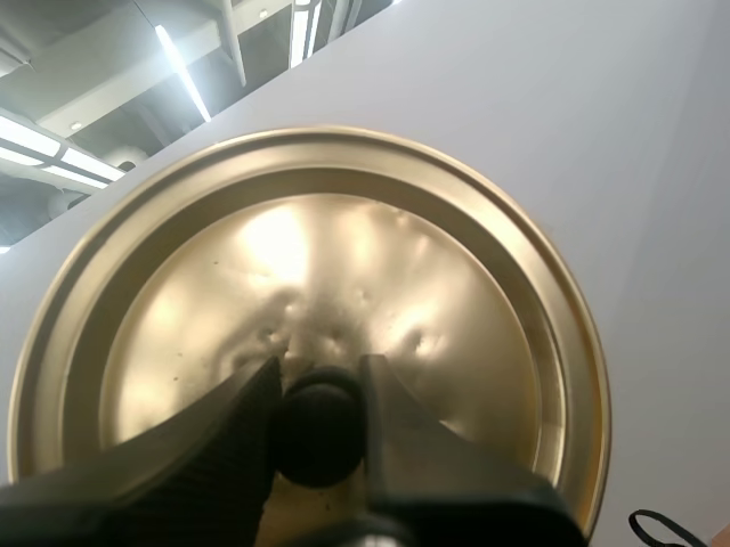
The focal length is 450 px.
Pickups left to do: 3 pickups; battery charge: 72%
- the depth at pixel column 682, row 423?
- 56.9 cm.
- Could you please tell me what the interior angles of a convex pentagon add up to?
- The interior angles of a convex pentagon add up to 540 degrees.
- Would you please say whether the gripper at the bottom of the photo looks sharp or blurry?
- The gripper looks blurry and out of focus.
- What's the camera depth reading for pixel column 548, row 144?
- 50.4 cm.
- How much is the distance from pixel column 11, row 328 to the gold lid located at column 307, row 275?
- 41.0 cm.
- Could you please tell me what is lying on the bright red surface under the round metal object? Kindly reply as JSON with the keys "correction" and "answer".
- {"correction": "The surface is not bright red; it is a pale whitish grey.", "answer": "A round golden metal object is lying on it."}
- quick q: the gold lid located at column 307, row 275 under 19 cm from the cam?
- Yes.
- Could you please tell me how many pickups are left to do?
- There are 3 pickups left to do.
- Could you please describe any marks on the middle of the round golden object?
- Its shiny middle has several small dents and dimples.
